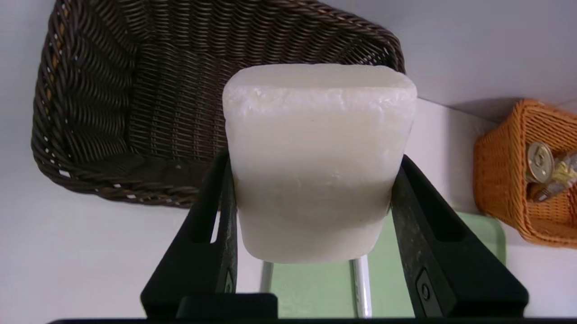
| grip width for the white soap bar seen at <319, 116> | 62 mm |
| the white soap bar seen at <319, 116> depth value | 95 mm |
